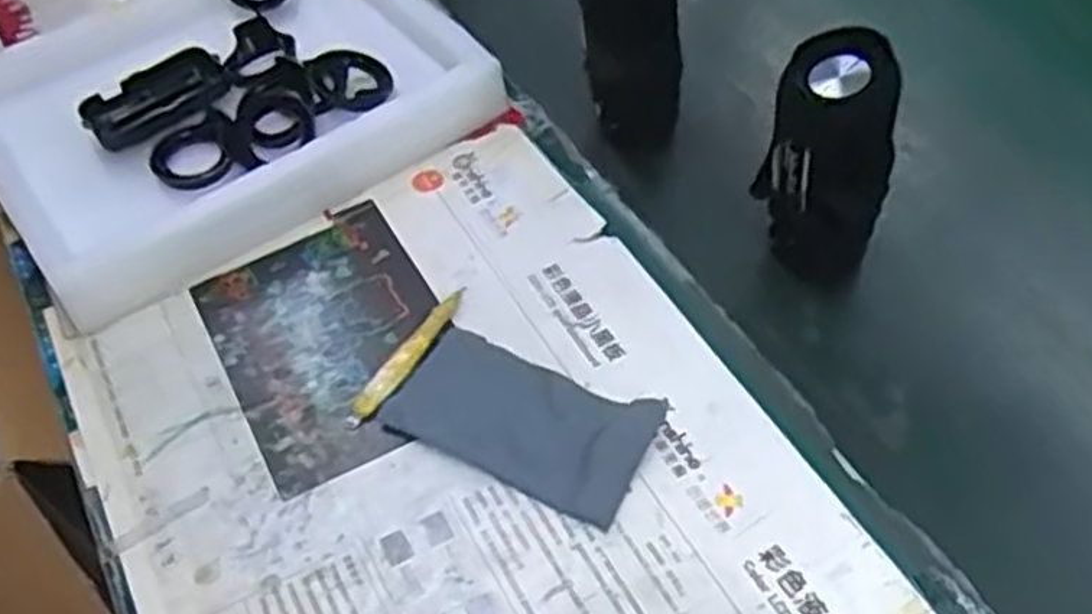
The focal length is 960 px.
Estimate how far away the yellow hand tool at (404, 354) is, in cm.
61.4
